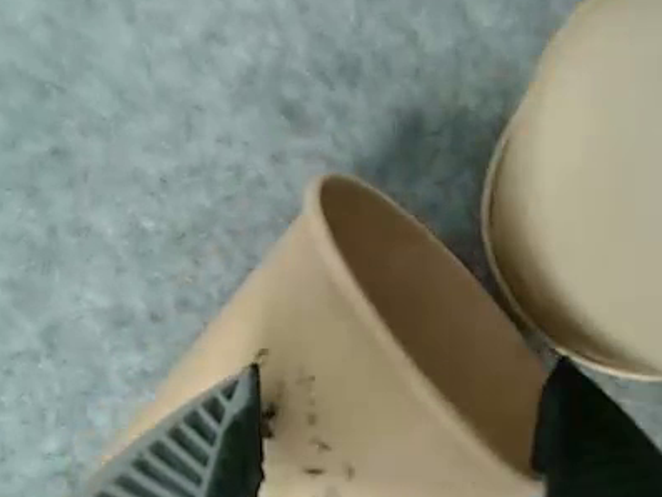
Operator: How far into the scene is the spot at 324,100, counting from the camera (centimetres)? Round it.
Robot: The distance between the lens and the spot at 324,100 is 18 centimetres.
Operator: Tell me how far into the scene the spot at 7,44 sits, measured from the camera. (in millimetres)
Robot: The spot at 7,44 has a depth from the camera of 203 millimetres.
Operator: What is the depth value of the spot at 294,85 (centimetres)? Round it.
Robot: Along the camera's viewing axis, the spot at 294,85 is 19 centimetres out.
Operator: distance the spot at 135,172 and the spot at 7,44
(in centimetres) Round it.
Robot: In the real scene, the spot at 135,172 and the spot at 7,44 are separated by 5 centimetres, point to point.
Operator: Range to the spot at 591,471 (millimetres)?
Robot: Looking through the camera, the spot at 591,471 is about 98 millimetres away.
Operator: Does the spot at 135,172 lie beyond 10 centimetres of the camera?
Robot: yep
